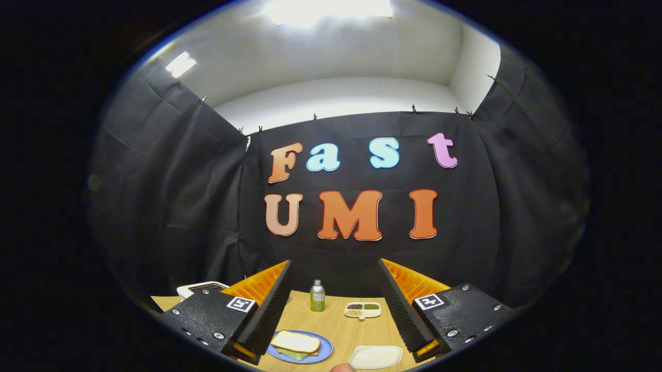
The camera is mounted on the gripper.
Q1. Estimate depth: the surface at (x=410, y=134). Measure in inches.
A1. ~39.8 inches

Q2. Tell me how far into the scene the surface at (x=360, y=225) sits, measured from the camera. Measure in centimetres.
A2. ~90.6 centimetres

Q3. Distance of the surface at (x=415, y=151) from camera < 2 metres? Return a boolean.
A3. true

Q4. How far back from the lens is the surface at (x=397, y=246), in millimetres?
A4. ~828 millimetres

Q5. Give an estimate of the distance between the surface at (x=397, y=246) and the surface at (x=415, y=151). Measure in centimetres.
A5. ~66.5 centimetres

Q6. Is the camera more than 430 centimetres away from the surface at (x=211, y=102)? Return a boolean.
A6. false

